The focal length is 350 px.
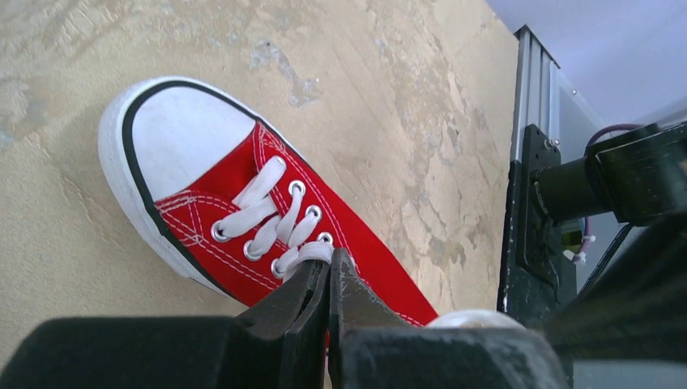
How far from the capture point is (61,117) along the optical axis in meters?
0.165

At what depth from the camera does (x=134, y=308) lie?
16.1 cm

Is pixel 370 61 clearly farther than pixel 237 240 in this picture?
Yes

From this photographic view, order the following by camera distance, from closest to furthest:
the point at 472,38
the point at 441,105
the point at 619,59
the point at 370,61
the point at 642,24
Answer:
the point at 370,61 < the point at 441,105 < the point at 472,38 < the point at 642,24 < the point at 619,59

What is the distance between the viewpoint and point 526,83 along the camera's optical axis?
49.0 cm

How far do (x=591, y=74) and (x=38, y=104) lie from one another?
693mm

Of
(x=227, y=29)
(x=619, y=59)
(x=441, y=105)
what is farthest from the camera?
(x=619, y=59)

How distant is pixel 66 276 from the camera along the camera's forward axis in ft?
0.493

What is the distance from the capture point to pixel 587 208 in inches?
13.92

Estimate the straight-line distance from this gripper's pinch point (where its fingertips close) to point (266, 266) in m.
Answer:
0.032

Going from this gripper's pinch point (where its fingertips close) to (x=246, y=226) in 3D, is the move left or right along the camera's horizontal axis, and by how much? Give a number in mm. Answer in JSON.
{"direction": "left", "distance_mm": 38}

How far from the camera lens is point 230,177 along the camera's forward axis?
16.2 centimetres

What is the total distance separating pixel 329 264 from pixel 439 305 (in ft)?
0.613

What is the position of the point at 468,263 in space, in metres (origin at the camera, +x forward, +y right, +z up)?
(0.312, 0.108, -0.059)

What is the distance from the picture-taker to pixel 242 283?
153mm

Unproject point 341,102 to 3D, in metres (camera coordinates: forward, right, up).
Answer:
(0.275, -0.006, 0.075)

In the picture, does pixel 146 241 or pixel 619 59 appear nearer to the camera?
pixel 146 241

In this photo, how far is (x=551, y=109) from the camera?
50.8 centimetres

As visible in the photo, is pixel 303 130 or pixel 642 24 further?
pixel 642 24

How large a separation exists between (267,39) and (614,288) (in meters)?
0.249

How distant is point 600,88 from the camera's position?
0.577 m

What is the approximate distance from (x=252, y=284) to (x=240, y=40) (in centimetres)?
17.1

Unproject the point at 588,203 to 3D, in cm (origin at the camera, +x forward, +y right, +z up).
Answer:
(35.0, 24.3, -0.6)

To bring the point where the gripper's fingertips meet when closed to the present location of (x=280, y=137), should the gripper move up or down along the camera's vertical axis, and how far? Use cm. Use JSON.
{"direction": "up", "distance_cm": 5.9}

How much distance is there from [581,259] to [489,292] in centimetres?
18.9

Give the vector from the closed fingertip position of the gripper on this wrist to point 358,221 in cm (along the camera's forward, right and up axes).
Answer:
(5.5, 1.3, 1.1)

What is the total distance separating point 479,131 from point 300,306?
0.355m
